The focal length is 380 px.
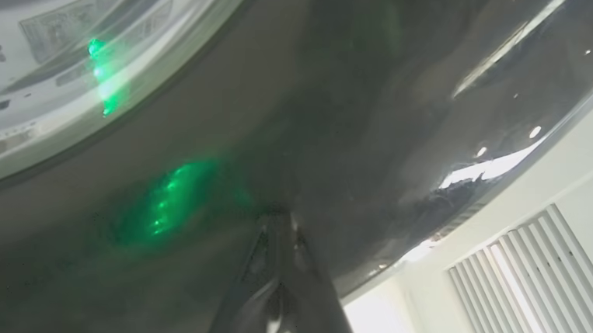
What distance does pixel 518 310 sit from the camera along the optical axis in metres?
2.135

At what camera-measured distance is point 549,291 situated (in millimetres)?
2018

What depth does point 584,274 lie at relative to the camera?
1.903m

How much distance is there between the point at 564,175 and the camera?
203.5 centimetres

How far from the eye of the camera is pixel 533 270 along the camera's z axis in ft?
6.914

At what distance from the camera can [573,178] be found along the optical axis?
6.549 ft

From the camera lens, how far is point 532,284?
82.40 inches

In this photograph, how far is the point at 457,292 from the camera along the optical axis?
8.167ft

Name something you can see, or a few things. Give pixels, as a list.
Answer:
- washing machine door (373, 77)
